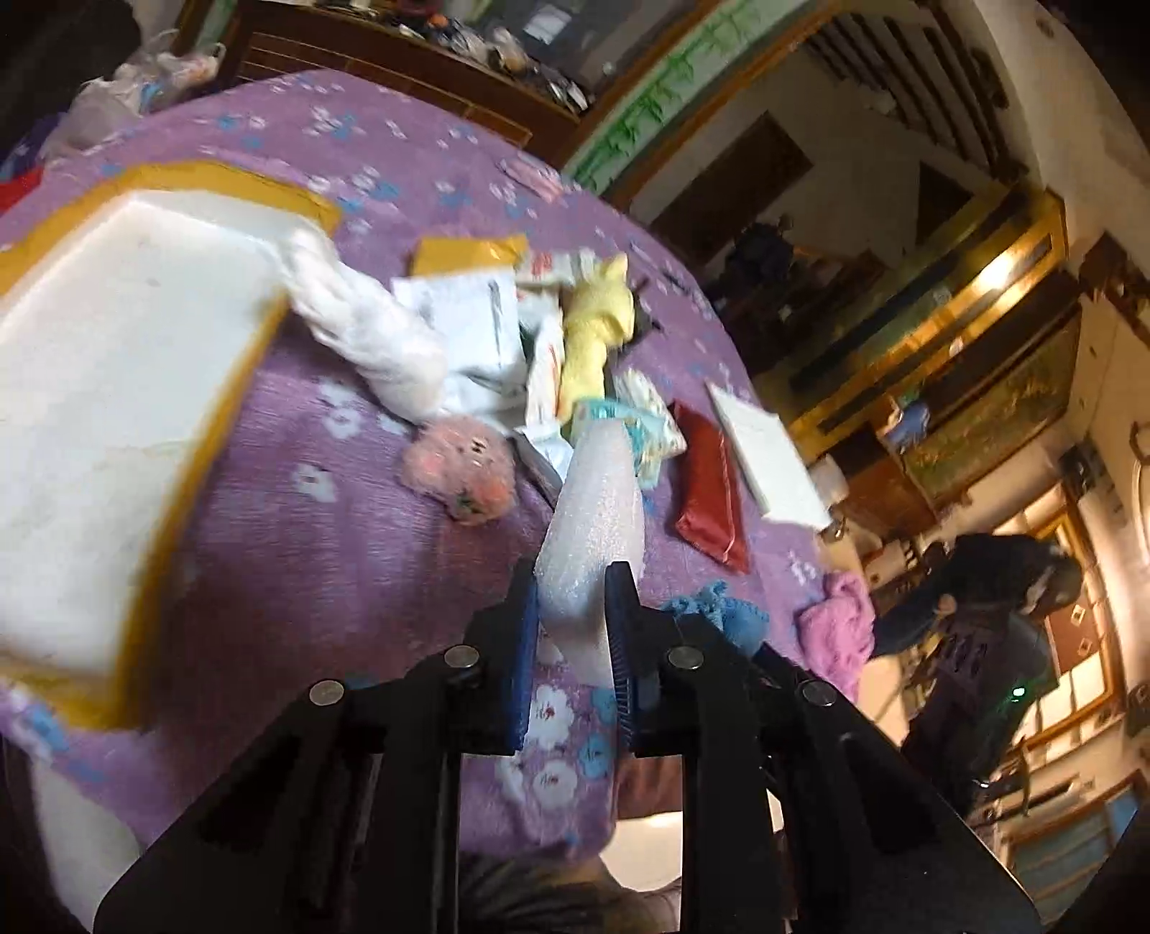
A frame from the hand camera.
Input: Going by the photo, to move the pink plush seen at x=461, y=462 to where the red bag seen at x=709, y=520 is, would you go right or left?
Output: Right.
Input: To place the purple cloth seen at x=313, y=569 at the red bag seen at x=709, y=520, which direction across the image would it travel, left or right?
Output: Right.
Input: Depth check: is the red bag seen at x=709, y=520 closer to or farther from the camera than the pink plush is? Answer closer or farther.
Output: Farther.
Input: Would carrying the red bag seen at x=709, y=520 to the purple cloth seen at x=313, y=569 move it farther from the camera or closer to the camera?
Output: Closer.
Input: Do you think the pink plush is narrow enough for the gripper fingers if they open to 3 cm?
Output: No.
